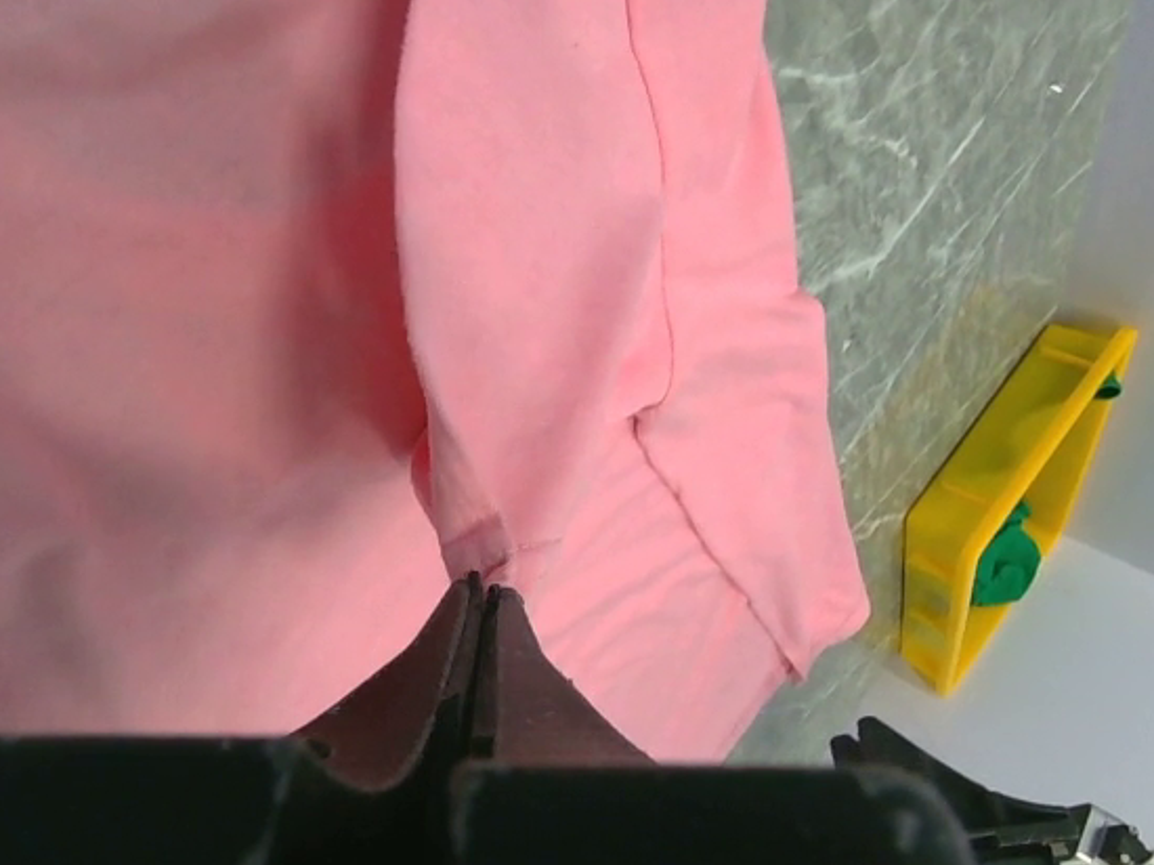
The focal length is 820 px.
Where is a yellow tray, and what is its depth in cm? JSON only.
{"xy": [1031, 446], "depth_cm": 62.8}
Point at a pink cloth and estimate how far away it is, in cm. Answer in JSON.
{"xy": [280, 309], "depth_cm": 18.5}
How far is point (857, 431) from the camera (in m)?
0.484
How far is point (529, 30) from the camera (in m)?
0.190
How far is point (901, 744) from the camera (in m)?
0.515
